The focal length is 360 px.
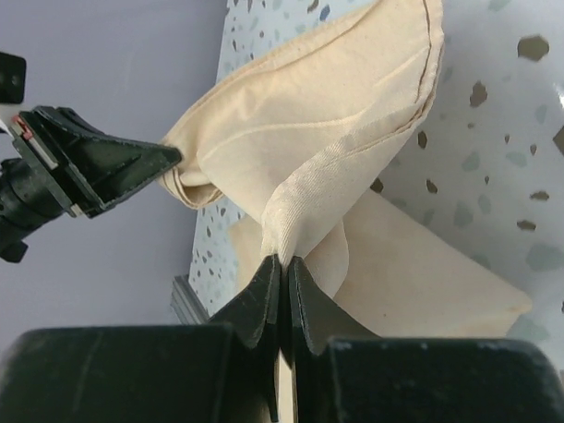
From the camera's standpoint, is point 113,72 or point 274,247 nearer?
point 274,247

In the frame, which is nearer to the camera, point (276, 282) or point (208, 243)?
point (276, 282)

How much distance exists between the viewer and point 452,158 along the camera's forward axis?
264 mm

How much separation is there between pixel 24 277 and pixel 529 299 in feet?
2.263

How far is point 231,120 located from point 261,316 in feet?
0.771

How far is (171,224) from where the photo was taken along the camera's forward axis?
70.0 centimetres

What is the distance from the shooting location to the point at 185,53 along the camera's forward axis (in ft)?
1.857

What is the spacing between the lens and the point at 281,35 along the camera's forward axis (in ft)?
1.390

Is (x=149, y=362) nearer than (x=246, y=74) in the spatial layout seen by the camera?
Yes

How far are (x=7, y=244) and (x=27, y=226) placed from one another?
2.9cm

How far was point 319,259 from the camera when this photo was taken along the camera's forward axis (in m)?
0.163

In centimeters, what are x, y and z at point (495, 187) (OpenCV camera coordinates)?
(14.4, -1.6, 24.0)

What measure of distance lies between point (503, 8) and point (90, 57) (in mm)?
495

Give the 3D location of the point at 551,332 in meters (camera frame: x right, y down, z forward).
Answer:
(0.167, 0.075, 0.217)

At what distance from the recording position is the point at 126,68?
0.533 meters

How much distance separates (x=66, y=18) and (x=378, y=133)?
0.484m

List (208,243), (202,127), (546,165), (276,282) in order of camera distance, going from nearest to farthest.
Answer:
(276,282) → (546,165) → (202,127) → (208,243)

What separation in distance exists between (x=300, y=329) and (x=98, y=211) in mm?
299

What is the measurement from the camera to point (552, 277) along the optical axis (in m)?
0.216

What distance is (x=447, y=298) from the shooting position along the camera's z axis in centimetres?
22.8

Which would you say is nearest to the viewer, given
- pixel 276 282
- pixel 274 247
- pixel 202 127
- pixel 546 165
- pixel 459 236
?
pixel 276 282

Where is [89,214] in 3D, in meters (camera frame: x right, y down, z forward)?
(-0.170, 0.003, 0.321)

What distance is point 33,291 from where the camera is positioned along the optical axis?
612 mm
